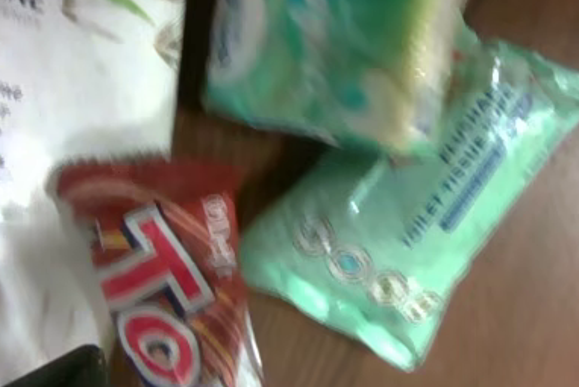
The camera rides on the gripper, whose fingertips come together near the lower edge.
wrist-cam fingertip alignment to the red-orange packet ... Left 5.6 centimetres, up 1.0 centimetres
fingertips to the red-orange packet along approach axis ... 5.3 centimetres
